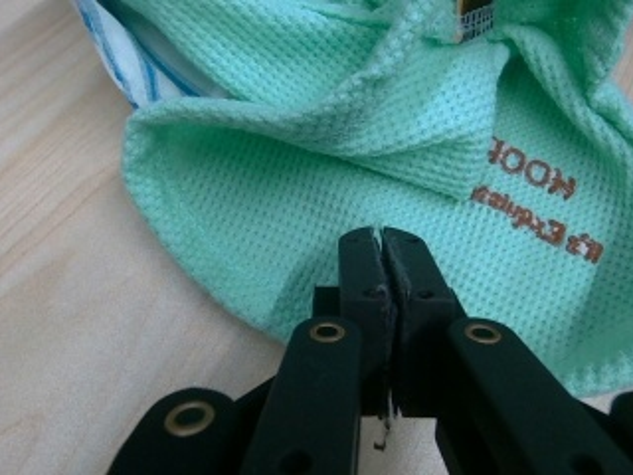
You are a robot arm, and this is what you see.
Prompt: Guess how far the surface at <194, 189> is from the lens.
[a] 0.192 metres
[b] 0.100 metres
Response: [b]

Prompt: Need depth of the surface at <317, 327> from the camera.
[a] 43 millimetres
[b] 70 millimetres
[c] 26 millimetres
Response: [b]

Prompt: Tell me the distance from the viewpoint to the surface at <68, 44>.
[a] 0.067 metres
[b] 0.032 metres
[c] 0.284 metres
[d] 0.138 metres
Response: [d]

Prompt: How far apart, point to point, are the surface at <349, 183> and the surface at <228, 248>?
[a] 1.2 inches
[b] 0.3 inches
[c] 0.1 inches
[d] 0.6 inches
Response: [a]

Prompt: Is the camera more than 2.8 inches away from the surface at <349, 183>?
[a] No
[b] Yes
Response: [b]

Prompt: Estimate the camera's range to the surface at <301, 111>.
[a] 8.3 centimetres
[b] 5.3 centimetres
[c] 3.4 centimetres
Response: [a]

